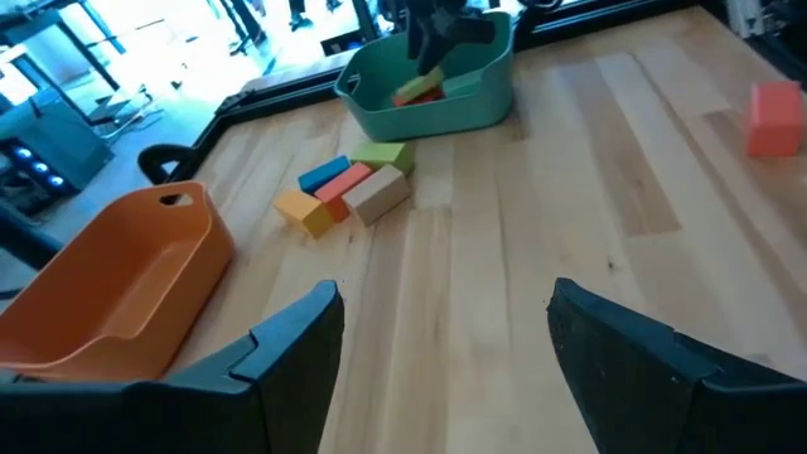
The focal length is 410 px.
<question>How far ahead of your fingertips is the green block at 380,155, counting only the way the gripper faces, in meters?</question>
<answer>0.354 m</answer>
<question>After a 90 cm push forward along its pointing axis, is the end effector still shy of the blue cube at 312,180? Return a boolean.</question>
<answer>False</answer>
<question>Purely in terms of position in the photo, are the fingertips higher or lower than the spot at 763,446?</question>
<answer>Higher</answer>
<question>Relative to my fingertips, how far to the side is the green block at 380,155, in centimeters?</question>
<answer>Left 4.1 cm</answer>
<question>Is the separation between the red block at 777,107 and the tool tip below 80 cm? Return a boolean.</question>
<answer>True</answer>
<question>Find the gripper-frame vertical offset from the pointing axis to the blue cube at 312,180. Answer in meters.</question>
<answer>Down 0.047 m</answer>
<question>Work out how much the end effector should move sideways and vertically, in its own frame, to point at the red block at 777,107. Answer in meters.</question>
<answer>Right 0.282 m / up 0.038 m</answer>
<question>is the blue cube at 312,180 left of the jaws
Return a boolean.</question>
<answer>True</answer>
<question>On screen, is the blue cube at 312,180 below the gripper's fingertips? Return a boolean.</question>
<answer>False</answer>
